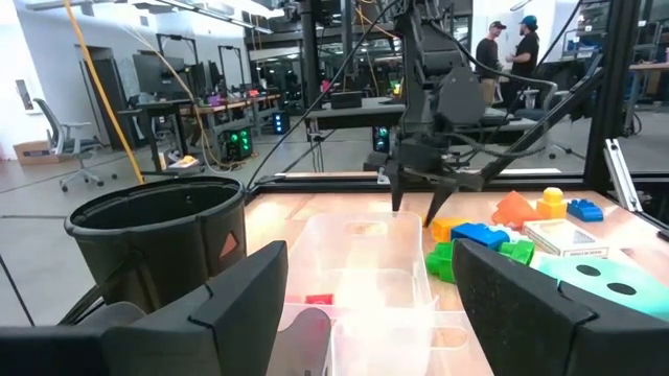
* **the blue block at (x=475, y=231) side relative to gripper (left/right):** right
* **fingers to the blue block at (x=475, y=231) forward along the gripper's pointing direction:** 0.31 m
